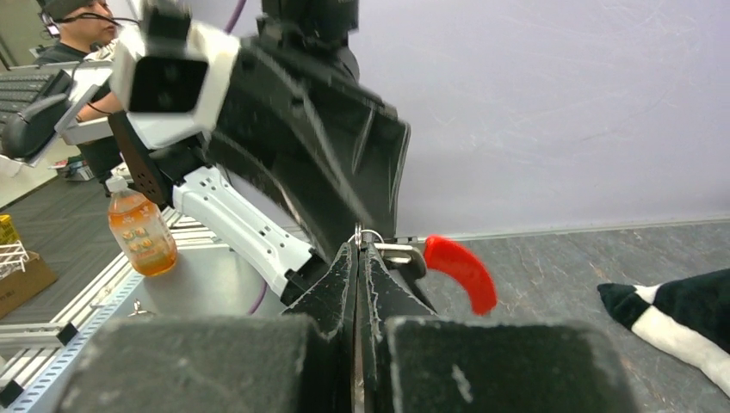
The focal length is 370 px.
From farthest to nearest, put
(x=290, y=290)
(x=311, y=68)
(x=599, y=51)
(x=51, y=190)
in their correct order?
(x=51, y=190) → (x=599, y=51) → (x=290, y=290) → (x=311, y=68)

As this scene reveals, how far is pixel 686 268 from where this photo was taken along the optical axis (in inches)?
21.94

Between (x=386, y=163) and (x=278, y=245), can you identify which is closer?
(x=386, y=163)

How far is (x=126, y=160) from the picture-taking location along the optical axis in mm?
470

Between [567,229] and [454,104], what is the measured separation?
1.015 feet

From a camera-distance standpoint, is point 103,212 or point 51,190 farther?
point 51,190

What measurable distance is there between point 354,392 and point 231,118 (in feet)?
0.607

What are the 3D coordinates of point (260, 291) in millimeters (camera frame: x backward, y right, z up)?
(-666, -184, -150)

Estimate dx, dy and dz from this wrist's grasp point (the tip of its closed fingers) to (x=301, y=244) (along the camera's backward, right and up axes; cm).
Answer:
(-32.7, -7.7, -3.1)

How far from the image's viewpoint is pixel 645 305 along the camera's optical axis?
47.3cm

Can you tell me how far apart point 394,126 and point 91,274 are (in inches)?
102.92

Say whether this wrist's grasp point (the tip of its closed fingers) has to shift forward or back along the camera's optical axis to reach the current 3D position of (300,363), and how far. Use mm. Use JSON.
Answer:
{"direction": "back", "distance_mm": 116}

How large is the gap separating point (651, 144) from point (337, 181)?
28.00 inches

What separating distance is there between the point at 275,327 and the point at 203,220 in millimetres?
487

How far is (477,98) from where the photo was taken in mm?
644

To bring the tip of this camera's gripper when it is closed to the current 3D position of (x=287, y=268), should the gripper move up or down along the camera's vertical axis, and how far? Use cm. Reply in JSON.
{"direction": "down", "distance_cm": 5.7}

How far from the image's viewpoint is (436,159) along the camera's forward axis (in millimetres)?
713

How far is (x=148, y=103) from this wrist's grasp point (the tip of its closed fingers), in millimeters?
141

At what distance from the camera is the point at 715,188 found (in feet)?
2.233

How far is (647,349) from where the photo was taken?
18.07 inches

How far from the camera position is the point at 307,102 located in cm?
18.8

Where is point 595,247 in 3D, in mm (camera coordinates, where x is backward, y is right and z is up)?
(-626, 393, -67)

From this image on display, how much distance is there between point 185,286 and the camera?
2.333ft

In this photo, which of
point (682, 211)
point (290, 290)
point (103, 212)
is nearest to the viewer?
point (290, 290)

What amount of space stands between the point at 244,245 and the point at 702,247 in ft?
2.296

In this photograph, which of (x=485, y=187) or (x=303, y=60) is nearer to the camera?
(x=303, y=60)

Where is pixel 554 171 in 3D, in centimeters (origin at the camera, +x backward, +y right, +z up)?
(-69.8, 36.1, 6.8)
